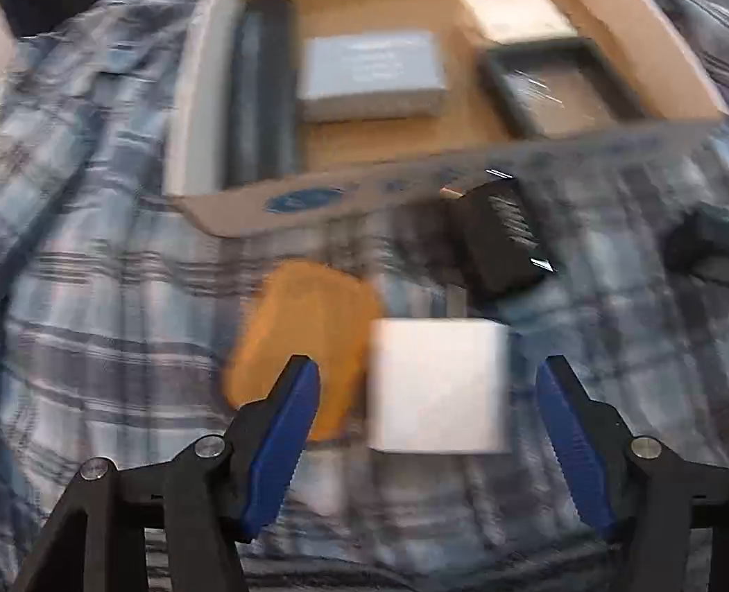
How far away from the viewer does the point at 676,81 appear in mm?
153

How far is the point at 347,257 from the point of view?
168 mm

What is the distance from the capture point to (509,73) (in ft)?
0.588

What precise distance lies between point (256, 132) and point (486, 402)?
0.151 metres

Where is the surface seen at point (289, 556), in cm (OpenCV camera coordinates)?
(-2.9, 9.0, 12.6)

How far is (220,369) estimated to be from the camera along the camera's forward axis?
162mm

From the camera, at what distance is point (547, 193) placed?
169 millimetres

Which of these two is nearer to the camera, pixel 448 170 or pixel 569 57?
pixel 448 170

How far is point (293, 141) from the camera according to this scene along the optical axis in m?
0.184

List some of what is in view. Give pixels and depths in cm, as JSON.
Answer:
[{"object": "plaid cloth", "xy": [81, 271], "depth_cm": 18.8}, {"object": "white cube", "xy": [438, 385], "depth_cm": 13.1}, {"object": "dark framed case", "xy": [558, 89], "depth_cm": 17.7}, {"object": "cardboard tray", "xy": [406, 175], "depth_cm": 15.0}, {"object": "pale flat box", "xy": [516, 14], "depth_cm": 17.9}, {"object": "small black box", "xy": [496, 238], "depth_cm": 13.8}]

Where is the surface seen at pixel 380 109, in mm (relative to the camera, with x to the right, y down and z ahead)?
(6, -85, 183)

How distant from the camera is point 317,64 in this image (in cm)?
18.2

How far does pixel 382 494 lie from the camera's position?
14.0 centimetres

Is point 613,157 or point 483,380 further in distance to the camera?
point 613,157

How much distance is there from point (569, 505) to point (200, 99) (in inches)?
8.93

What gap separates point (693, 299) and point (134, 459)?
24.7 cm

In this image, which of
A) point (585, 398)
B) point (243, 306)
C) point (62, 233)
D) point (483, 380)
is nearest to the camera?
point (585, 398)

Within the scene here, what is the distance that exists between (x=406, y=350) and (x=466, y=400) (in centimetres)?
2.5
